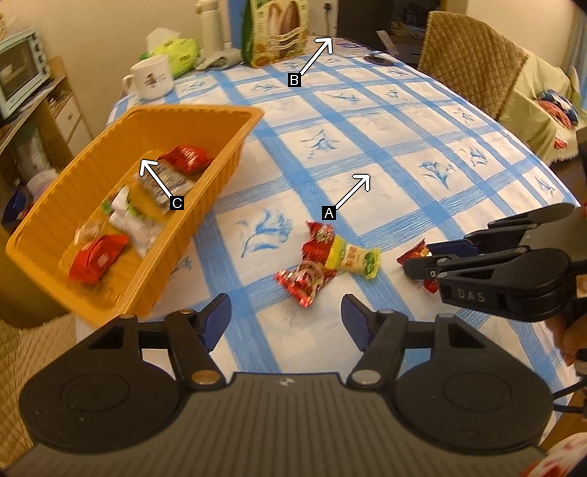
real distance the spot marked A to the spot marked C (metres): 0.31
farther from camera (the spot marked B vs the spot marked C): spot marked B
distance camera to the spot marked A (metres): 0.31
